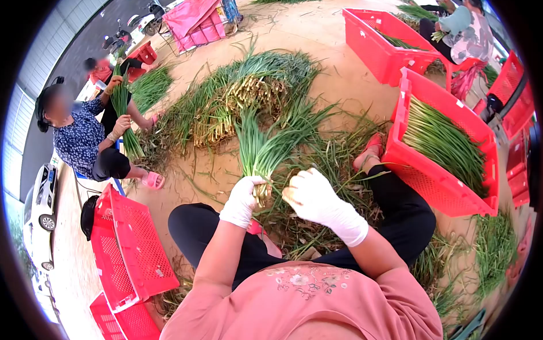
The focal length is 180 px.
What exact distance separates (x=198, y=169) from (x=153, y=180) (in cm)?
33.0

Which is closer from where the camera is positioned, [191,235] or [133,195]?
[191,235]

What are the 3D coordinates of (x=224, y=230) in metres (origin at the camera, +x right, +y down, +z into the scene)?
(-0.100, 0.127, 0.348)

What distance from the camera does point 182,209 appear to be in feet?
1.45

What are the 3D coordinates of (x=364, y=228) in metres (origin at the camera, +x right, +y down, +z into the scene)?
(0.173, 0.109, 0.285)

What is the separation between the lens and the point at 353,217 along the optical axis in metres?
0.30

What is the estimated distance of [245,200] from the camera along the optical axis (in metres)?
0.38

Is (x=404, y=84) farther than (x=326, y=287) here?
Yes

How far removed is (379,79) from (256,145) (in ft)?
2.94

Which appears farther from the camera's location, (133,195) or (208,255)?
(133,195)

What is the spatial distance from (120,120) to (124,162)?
0.767 ft

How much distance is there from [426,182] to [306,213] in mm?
539

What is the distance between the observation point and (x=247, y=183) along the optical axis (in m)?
0.40

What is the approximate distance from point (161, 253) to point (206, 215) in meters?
0.57

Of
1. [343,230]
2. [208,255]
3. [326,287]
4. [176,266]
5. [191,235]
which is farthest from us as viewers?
[176,266]

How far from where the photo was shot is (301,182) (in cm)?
32.1

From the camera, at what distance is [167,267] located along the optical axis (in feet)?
2.26

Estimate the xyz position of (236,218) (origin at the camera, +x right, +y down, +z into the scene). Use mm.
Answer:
(-75, 104, 363)

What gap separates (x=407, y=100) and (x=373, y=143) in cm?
25.1

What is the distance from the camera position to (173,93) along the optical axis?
1191mm

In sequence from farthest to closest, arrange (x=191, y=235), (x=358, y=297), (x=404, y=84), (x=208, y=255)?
(x=404, y=84) > (x=191, y=235) > (x=208, y=255) > (x=358, y=297)

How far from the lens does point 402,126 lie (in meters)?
0.43

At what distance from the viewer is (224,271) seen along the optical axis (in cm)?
31.5
